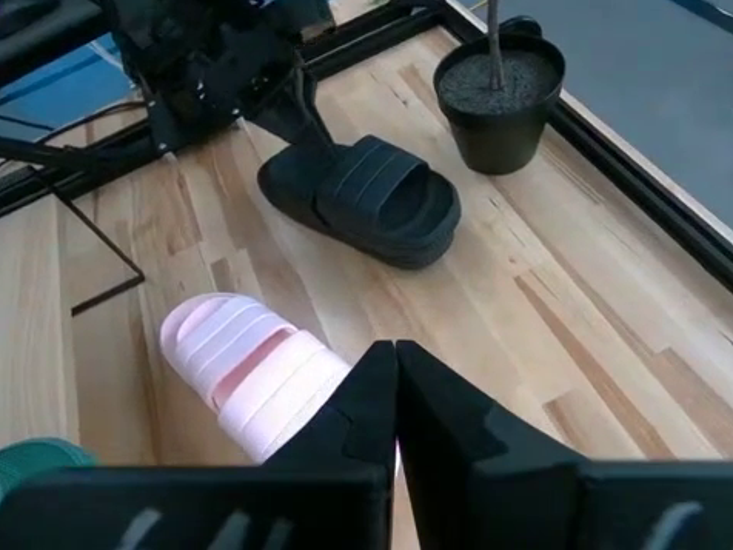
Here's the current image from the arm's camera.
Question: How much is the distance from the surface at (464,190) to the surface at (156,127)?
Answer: ~43.2 centimeters

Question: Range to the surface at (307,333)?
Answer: ~39.4 centimeters

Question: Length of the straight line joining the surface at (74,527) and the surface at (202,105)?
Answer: ~70.8 centimeters

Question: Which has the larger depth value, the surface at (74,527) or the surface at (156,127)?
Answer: The surface at (156,127)

